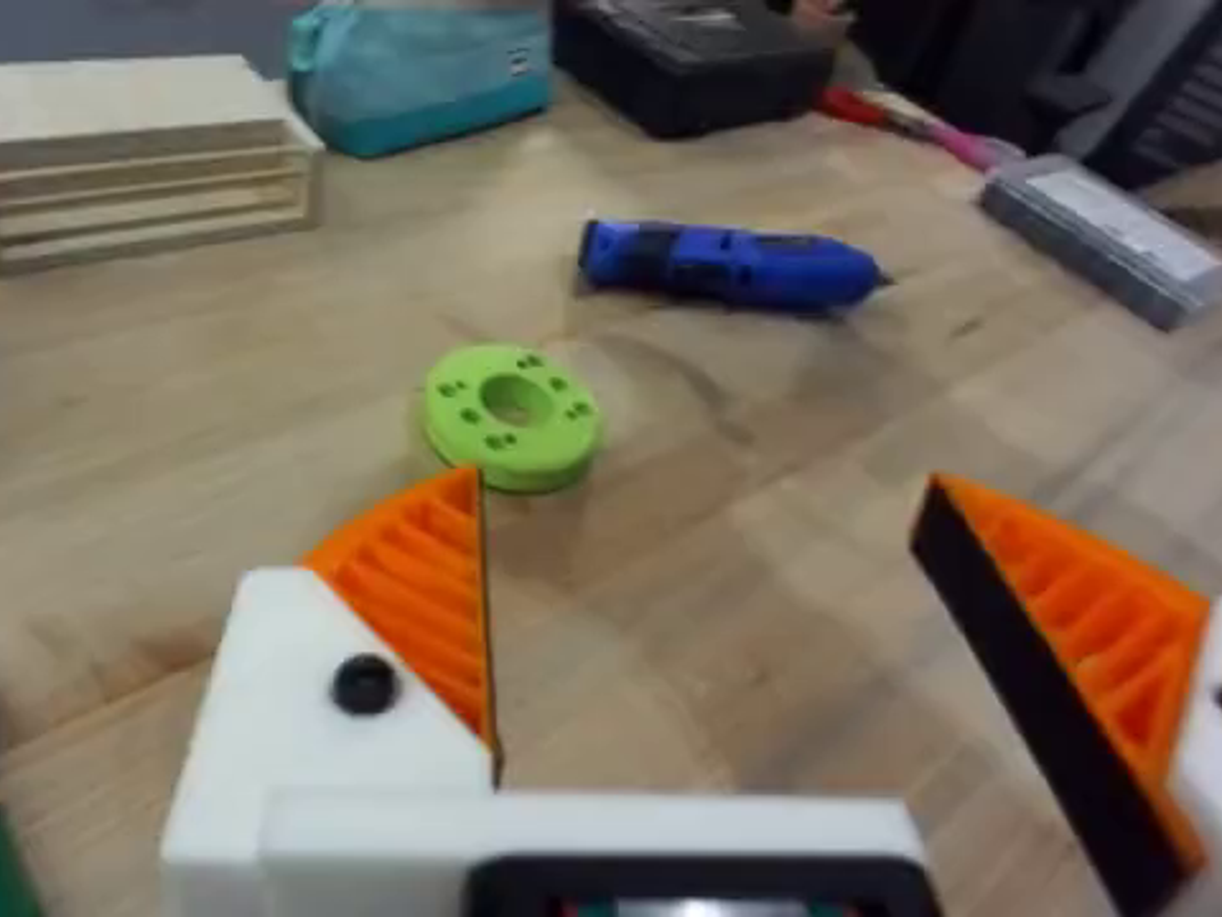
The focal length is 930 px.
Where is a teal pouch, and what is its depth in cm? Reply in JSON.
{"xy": [408, 75], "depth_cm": 61.1}
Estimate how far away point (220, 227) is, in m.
0.512
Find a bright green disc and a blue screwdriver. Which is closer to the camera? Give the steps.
Bright green disc: pixel (510, 416), depth ≈ 46.9 cm
Blue screwdriver: pixel (805, 276), depth ≈ 58.4 cm
Comparison: 46.9 < 58.4
Closer to the camera: bright green disc
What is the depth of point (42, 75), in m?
0.496
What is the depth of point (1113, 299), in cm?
75.0
